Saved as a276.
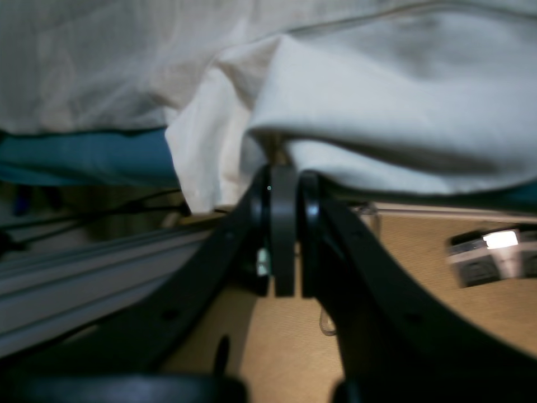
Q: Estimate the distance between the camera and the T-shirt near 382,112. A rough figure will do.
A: approx. 119 mm
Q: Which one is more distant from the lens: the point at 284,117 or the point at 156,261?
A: the point at 156,261
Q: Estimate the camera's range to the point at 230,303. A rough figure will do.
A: approx. 73 mm
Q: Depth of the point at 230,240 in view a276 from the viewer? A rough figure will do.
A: approx. 82 mm
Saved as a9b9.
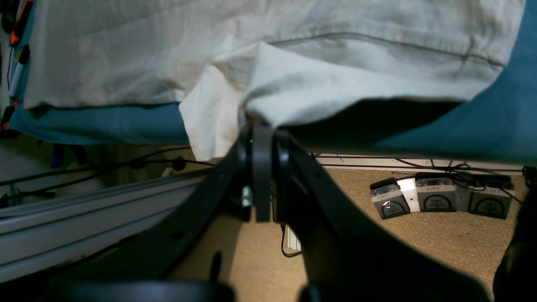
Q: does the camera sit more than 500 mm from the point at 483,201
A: yes
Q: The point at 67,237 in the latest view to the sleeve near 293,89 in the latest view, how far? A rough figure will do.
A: approx. 303 mm
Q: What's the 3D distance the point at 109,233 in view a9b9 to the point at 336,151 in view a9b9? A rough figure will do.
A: approx. 306 mm
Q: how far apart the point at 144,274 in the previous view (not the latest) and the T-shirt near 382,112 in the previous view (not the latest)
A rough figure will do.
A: approx. 315 mm
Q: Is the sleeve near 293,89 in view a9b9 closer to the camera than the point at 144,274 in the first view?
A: yes
